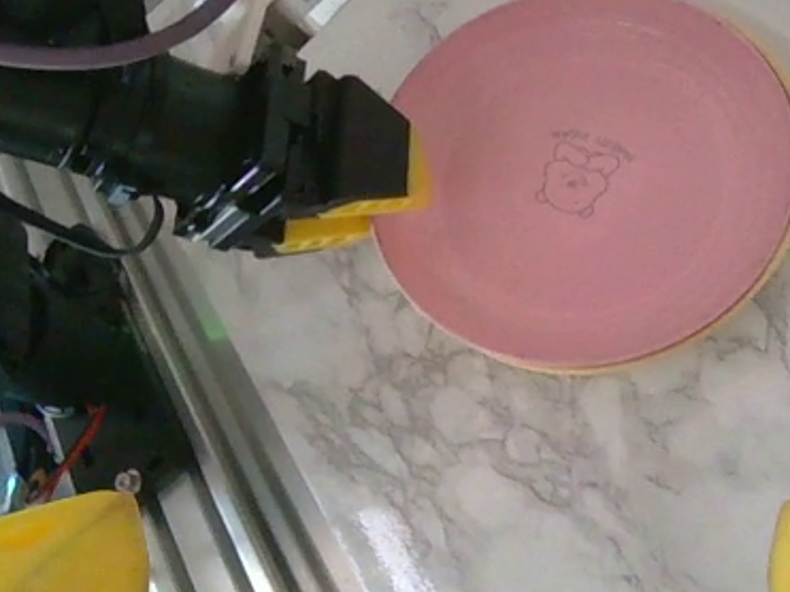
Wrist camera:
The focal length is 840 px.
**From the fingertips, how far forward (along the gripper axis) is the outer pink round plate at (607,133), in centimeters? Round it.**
32

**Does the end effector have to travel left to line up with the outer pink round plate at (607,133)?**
no

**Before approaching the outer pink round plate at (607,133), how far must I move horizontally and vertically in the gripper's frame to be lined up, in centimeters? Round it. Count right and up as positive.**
7, -6

